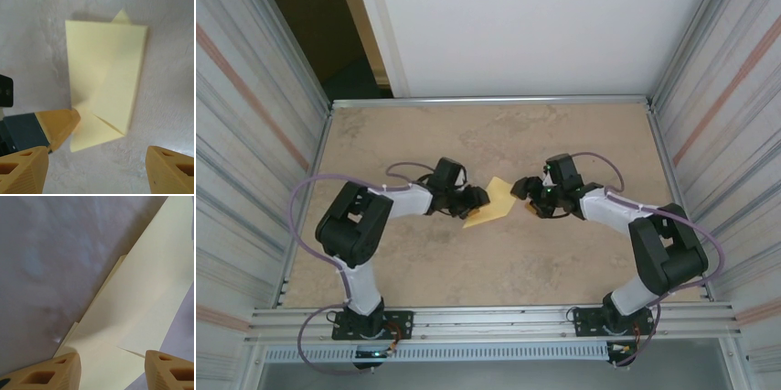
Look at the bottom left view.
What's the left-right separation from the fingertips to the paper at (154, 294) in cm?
right: 3.4
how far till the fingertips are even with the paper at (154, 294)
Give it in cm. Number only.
5.0
